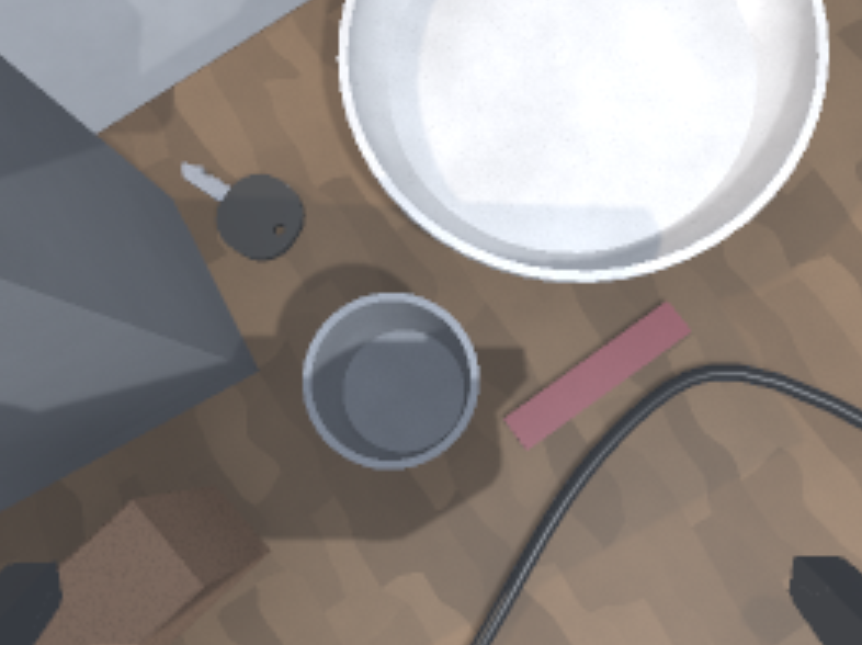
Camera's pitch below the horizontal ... 80 deg
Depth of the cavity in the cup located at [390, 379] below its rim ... 3.9 centimeters
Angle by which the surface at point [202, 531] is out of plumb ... 0 deg
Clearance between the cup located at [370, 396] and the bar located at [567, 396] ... 1.1 centimeters
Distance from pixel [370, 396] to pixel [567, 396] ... 6.1 centimeters
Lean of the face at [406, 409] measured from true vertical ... 90 deg
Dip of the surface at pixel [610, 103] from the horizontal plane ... 0 deg
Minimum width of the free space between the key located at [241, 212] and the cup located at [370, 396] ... 3.9 centimeters
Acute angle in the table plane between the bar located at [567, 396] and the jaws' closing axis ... 35 deg
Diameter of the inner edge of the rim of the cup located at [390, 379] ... 4.1 centimeters
